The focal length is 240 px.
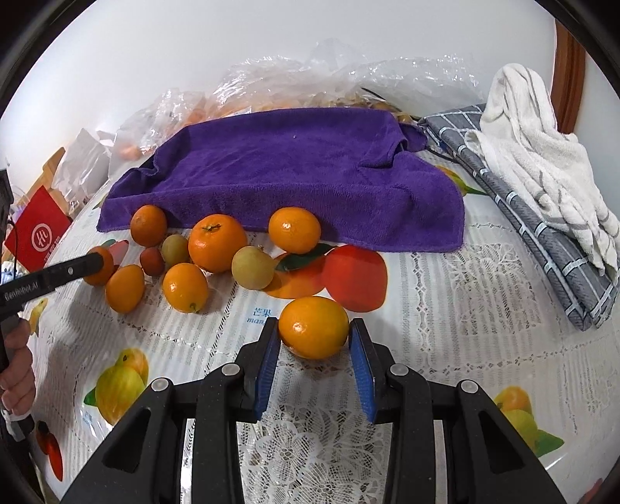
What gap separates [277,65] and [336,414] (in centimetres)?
44.9

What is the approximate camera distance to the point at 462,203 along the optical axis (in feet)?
0.50

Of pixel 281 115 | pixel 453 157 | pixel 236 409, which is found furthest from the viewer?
pixel 281 115

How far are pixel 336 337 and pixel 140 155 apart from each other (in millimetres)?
508

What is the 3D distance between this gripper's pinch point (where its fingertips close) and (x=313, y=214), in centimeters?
8.0

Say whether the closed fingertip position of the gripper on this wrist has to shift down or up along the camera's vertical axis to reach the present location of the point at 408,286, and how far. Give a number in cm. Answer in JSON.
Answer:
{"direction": "up", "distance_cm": 2.2}

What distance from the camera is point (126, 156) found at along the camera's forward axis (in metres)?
0.37

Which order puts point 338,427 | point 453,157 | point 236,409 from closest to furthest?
1. point 236,409
2. point 338,427
3. point 453,157

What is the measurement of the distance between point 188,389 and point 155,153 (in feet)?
1.13

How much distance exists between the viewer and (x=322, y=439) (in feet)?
0.31

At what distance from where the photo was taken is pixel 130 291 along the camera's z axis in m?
0.14

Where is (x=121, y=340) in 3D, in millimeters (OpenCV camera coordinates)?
(-149, 59, 133)

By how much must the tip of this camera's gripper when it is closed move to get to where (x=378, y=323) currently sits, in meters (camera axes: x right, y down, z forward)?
(0.036, -0.002, 0.003)

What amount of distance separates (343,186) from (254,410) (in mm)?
139

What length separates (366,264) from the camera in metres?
0.16

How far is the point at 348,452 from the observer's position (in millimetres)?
89

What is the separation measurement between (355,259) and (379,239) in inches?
0.89

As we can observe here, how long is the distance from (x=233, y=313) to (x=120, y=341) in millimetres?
102

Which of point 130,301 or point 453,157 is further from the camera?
point 453,157

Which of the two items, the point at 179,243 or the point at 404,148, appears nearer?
the point at 179,243

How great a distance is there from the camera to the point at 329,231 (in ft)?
0.56

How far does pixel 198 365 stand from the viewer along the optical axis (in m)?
0.12

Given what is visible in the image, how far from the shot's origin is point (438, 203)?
0.15 m

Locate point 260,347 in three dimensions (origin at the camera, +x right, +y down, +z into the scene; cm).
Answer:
(-2.1, 3.2, 8.7)

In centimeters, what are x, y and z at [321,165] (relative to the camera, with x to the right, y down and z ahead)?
(0.7, -10.2, 23.5)

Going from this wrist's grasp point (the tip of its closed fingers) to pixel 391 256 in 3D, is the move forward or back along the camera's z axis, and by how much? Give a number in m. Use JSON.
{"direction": "forward", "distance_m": 0.031}

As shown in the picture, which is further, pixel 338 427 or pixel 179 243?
pixel 179 243
